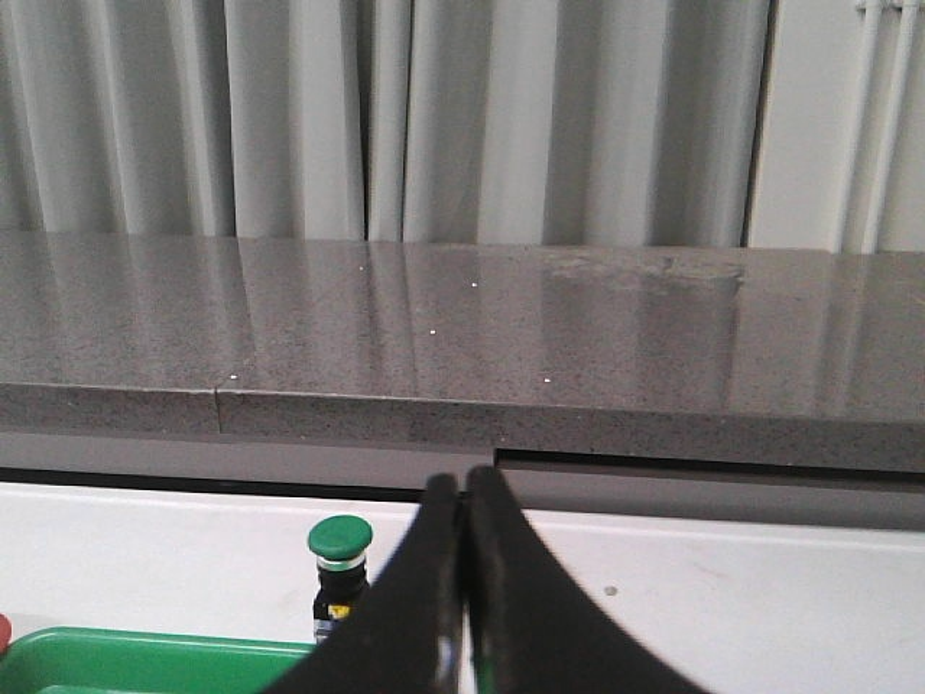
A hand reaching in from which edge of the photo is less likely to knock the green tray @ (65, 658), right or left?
right
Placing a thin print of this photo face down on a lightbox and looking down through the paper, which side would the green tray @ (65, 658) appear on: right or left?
right
